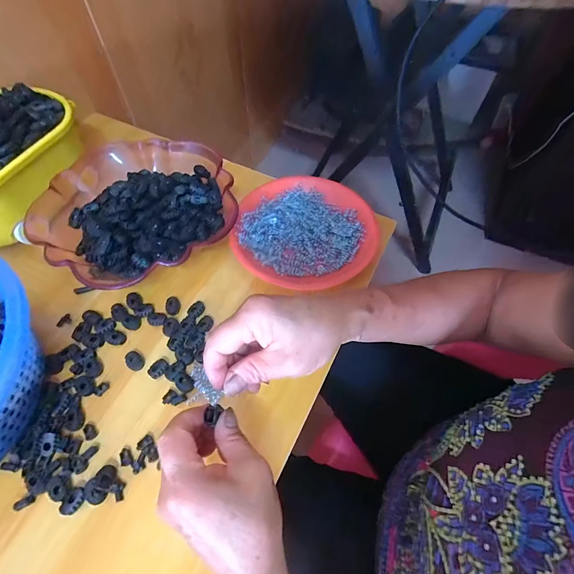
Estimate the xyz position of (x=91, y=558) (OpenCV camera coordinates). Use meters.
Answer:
(-0.163, 0.225, 0.273)

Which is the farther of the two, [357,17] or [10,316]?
[357,17]

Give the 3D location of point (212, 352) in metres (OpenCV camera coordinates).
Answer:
(-0.053, 0.047, 0.235)

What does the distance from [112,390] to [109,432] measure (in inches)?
1.65

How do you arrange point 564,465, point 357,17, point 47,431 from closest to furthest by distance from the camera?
point 564,465 → point 47,431 → point 357,17

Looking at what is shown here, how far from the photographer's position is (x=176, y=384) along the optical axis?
34.9 centimetres

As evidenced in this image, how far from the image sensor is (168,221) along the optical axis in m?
0.42

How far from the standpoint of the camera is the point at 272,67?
1.04 meters

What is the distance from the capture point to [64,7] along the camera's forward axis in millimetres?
523

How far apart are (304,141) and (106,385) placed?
128.6cm

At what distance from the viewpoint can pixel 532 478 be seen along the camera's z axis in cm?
19.0

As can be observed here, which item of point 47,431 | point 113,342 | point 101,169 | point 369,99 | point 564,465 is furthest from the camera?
point 369,99

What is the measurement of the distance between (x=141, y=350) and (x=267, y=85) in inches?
43.10

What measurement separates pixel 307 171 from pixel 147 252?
129.8 centimetres

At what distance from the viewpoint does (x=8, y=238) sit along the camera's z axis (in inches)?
16.82

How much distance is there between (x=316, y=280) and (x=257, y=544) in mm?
274

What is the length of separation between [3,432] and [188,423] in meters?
0.19

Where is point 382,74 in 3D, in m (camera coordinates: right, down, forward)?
(0.276, -0.612, 0.947)

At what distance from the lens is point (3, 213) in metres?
0.41

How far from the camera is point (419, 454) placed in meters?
0.35

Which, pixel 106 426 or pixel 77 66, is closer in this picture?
pixel 106 426

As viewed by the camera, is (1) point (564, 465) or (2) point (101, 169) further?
(2) point (101, 169)

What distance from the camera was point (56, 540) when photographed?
11.10 inches
